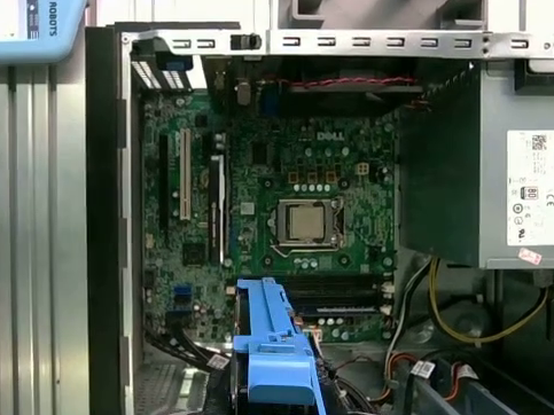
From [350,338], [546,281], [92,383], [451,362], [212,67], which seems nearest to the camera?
[92,383]

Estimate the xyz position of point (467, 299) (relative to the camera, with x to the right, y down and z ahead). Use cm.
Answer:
(19.1, 9.3, 47.1)

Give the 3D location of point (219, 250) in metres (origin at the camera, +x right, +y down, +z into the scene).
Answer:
(-0.047, 0.035, 0.368)

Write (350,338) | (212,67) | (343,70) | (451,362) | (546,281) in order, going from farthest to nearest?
(350,338), (451,362), (546,281), (212,67), (343,70)

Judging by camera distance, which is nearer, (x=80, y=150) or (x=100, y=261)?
(x=100, y=261)

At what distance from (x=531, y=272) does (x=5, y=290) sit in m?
0.499

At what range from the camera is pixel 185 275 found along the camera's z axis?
0.434 m

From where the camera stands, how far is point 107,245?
0.277 metres

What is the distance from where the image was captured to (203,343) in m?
0.434

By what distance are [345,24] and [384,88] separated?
0.183m

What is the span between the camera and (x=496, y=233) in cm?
31.6

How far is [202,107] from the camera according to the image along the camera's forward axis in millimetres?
435

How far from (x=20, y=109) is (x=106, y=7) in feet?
0.436

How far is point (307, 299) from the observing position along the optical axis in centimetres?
44.0

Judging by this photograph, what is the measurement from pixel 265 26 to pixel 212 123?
4.40 inches

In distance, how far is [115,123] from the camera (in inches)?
10.97

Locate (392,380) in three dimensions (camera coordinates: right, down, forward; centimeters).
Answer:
(10.8, 16.1, 43.0)

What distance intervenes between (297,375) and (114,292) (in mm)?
186

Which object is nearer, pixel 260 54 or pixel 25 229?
pixel 260 54

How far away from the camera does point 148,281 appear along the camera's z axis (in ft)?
1.384

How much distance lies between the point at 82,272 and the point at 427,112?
35.8 centimetres

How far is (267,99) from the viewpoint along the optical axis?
1.381 ft

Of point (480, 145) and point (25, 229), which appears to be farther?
point (25, 229)
